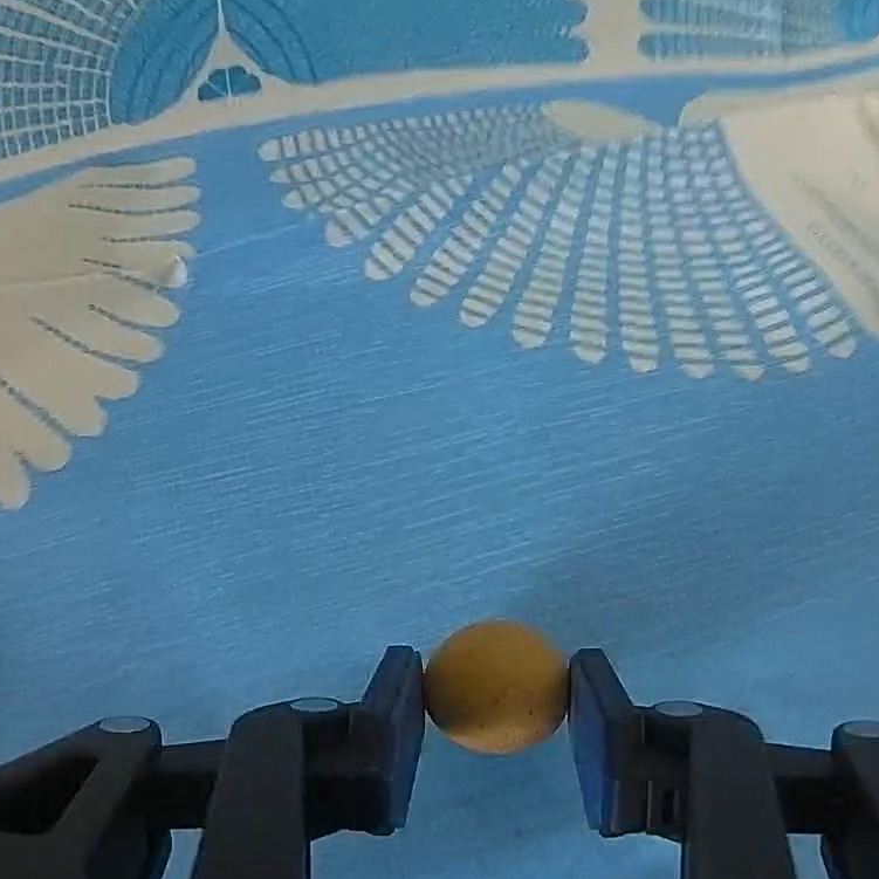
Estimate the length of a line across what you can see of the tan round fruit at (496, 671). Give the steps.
Real size ≈ 2.2 cm
Endpoints: (496, 620), (496, 754)
Apparent size = 754 − 620 = 134 px
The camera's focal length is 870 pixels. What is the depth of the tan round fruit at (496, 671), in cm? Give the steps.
Depth = focal length × real size ÷ apparent size = 870 × 2.2 ÷ 134 = 14.3 cm
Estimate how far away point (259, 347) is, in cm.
23.0
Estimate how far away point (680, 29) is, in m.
0.31
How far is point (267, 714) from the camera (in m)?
0.10
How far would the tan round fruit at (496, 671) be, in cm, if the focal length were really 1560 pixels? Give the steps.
Depth = focal length × real size ÷ apparent size = 1560 × 2.2 ÷ 134 = 25.6 cm
